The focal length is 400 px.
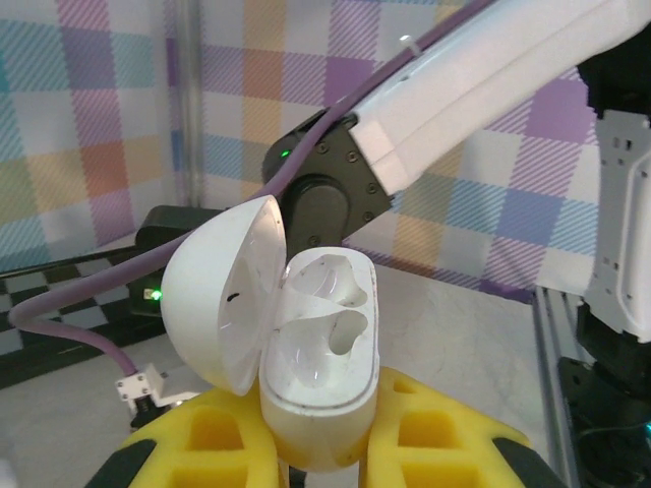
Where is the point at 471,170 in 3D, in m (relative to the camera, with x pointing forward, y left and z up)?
(0.690, -0.263, 0.130)

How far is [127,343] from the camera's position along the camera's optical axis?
47.1 centimetres

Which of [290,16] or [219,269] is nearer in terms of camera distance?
[219,269]

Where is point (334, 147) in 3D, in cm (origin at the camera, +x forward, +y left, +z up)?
(21.2, -0.8, 5.2)

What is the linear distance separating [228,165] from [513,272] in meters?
0.618

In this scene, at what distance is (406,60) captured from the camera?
0.753 feet

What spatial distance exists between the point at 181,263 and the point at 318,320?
0.026 metres

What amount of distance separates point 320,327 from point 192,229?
17.8cm

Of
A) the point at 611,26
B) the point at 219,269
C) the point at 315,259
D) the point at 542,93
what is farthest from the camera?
the point at 542,93

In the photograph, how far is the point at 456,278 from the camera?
0.766m

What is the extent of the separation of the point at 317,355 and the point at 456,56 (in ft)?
0.655

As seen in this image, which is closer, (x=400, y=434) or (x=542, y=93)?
(x=400, y=434)

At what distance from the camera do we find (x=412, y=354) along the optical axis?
51.0cm

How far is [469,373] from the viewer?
0.487 m

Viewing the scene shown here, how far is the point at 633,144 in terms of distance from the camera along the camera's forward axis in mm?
278

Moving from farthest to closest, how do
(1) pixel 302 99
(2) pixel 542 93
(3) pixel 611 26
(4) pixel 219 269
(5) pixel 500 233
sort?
1. (1) pixel 302 99
2. (5) pixel 500 233
3. (2) pixel 542 93
4. (3) pixel 611 26
5. (4) pixel 219 269

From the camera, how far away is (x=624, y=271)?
1.071ft

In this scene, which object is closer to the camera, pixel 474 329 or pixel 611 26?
pixel 611 26

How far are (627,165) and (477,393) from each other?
287mm

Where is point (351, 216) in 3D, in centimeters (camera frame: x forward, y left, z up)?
(23.0, -1.8, 1.7)

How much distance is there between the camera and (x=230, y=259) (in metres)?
0.063

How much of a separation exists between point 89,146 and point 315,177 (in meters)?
0.607

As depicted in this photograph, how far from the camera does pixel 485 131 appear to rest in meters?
0.660
